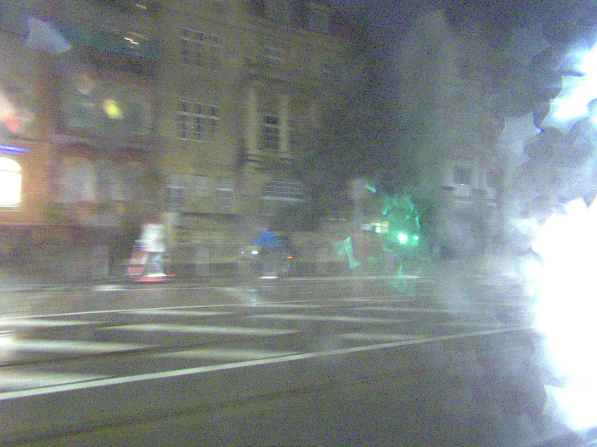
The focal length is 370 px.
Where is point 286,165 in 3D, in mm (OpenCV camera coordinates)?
(-737, -3184, 20952)

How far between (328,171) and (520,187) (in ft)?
80.3

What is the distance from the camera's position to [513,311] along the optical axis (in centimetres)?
734

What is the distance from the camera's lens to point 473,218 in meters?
30.7

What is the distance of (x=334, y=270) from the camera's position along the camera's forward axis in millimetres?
13778

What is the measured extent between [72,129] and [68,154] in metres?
1.23

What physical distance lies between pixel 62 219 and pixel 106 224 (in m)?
2.26

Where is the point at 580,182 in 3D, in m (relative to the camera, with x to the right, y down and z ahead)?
(27.85, -3.87, 37.98)

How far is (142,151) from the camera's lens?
19.2 meters

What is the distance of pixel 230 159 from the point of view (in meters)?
21.5

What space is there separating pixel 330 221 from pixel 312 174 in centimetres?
597

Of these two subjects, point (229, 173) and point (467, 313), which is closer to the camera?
point (229, 173)

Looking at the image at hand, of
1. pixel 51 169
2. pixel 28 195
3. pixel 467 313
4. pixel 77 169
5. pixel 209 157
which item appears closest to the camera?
pixel 51 169

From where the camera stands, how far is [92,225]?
53.5 feet

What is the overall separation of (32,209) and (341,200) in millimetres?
14631

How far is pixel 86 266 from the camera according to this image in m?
12.3

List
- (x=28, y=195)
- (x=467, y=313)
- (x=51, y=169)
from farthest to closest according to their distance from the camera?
(x=467, y=313) > (x=28, y=195) > (x=51, y=169)

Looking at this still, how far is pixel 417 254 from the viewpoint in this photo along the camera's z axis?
65.7 ft

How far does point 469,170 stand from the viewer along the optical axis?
30.8 meters

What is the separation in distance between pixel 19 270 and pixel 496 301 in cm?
1335

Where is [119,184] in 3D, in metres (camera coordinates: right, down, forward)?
(-9.32, -1.95, 18.70)

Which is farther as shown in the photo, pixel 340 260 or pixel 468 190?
pixel 468 190
